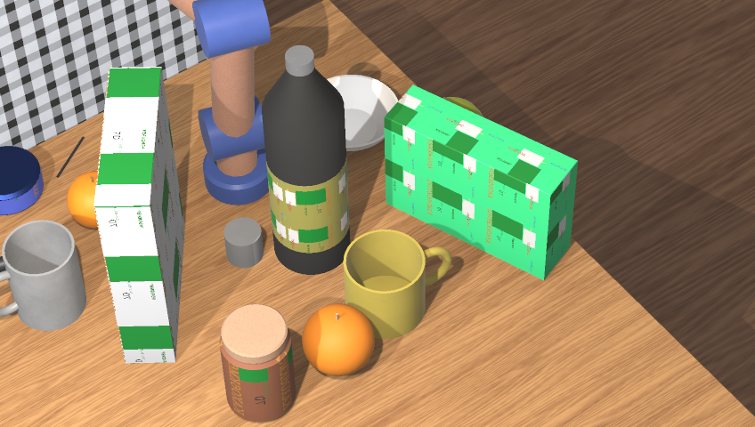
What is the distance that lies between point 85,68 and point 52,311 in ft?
2.566

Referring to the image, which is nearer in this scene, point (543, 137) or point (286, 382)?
point (286, 382)

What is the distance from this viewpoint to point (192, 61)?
3.012 meters

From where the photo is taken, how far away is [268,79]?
7.993 feet

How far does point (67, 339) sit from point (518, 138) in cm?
54.8

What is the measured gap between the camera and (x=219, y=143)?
2228 millimetres

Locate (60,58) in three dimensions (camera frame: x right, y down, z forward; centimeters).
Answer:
(-45.6, -22.4, 283.2)

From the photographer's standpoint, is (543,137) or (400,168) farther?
(543,137)

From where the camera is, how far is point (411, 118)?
2.186 meters

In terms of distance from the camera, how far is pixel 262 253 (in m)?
2.251

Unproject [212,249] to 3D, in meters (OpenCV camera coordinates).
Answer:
(-0.190, 0.042, 2.264)

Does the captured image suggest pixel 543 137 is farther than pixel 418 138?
Yes

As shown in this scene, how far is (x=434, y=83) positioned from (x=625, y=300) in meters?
1.444

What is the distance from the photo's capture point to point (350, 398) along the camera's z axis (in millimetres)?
2127

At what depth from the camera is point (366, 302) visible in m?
2.134

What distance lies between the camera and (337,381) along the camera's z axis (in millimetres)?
2142

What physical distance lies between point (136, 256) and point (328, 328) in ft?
0.742
